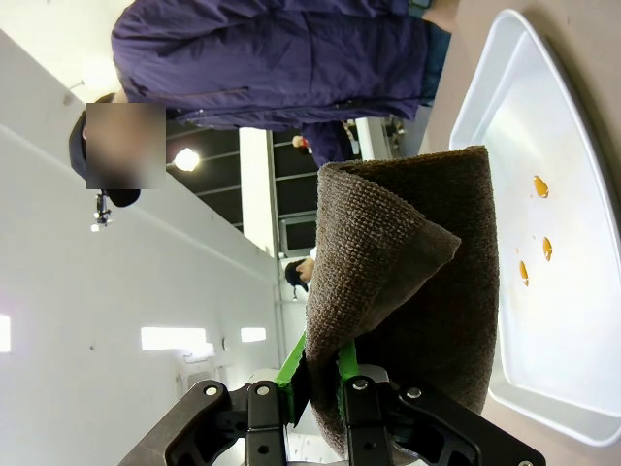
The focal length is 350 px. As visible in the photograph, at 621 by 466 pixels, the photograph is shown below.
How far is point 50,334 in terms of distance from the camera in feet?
4.972

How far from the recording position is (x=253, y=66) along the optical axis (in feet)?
1.954

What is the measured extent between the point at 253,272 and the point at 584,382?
5011mm

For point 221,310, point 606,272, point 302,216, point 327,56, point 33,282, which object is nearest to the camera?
point 606,272

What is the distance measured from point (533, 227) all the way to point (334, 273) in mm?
290

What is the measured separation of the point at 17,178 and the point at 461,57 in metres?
2.067

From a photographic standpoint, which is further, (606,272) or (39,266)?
(39,266)

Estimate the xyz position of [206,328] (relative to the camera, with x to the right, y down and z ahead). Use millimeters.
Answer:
(-1046, 887, 3381)

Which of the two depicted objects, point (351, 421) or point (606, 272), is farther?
point (606, 272)

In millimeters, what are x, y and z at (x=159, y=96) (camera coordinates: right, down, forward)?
(-309, -294, 641)

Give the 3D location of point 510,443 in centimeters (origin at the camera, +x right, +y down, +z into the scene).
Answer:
(4.9, 4.9, 6.6)

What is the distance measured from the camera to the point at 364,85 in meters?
0.644

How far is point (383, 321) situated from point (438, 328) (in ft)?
0.072

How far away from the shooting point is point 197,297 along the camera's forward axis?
3.322m

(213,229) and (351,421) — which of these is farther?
(213,229)

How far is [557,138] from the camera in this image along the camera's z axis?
0.765 feet

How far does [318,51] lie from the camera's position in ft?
1.919

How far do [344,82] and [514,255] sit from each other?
0.454 m

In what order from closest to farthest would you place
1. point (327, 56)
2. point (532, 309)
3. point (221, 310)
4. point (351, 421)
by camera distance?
point (351, 421)
point (532, 309)
point (327, 56)
point (221, 310)

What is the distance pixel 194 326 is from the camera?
10.344 feet

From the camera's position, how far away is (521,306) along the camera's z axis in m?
0.344

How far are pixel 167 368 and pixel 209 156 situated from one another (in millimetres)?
4238

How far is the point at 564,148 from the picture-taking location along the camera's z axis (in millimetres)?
226
